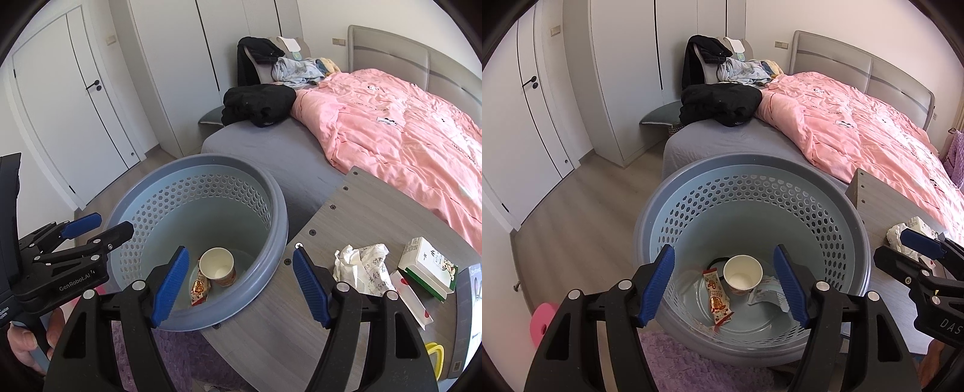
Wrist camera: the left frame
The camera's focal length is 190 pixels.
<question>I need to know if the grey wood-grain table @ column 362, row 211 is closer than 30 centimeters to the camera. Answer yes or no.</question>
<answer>Yes.</answer>
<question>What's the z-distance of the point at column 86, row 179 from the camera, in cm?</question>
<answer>135.4</answer>
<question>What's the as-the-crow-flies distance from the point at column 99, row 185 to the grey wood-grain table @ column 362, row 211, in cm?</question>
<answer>206.9</answer>
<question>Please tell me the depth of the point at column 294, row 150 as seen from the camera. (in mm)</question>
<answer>532</answer>
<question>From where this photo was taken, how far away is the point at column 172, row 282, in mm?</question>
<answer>87</answer>
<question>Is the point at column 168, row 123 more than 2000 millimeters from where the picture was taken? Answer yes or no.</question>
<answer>No.</answer>
